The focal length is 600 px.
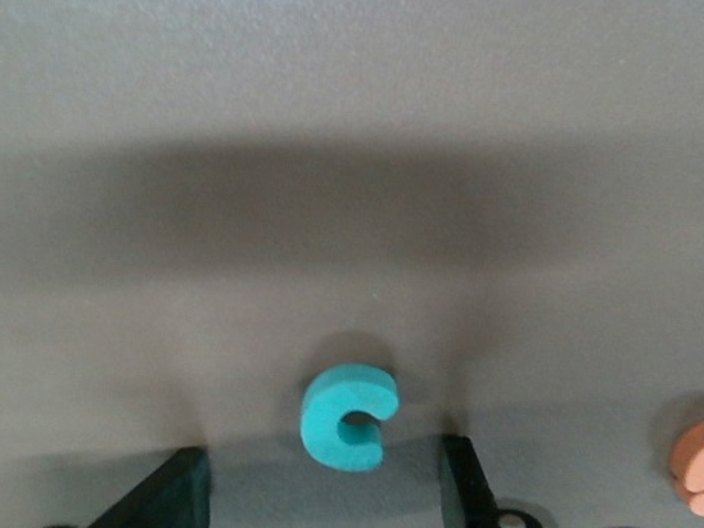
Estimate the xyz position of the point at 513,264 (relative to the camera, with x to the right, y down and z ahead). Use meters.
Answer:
(0.037, 0.000, 0.137)

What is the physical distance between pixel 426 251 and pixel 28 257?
86mm

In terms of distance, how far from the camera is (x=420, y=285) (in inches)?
5.39

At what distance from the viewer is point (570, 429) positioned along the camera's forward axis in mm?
154

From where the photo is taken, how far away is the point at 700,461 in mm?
153

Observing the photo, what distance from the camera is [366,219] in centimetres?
13.1

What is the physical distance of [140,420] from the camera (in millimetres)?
141

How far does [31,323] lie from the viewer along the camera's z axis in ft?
0.43

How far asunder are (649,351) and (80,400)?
0.454 feet

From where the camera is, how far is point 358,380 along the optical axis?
0.14m

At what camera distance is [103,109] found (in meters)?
0.12

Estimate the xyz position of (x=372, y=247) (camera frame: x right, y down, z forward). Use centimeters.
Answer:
(0.5, -0.4, 13.3)

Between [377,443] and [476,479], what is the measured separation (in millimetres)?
24

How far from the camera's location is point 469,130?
0.13 m

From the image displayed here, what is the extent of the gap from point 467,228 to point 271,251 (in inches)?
1.74

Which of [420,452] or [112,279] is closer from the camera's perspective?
[112,279]

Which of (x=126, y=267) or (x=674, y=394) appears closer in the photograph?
(x=126, y=267)

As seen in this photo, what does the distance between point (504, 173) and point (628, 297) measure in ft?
0.15

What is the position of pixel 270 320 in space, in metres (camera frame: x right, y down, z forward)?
(-0.019, 0.013, 0.136)

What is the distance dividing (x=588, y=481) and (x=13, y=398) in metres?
0.14
